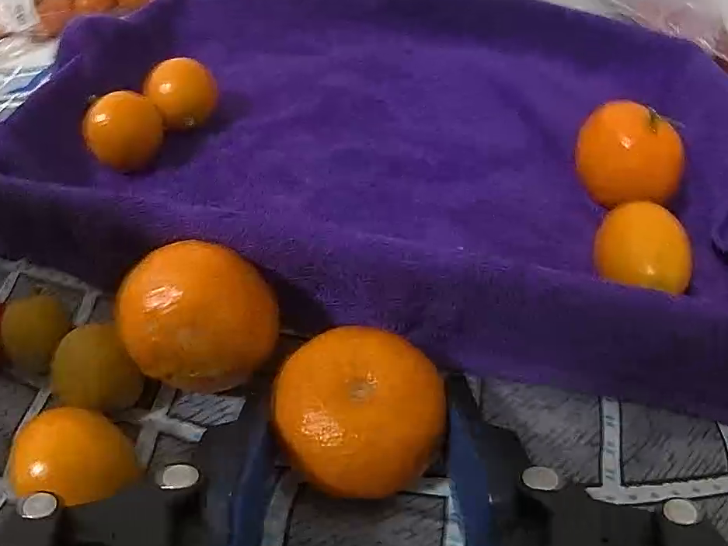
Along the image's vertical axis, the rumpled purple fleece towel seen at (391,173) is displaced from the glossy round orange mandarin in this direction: up.
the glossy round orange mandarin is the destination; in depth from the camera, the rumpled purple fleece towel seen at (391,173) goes closer
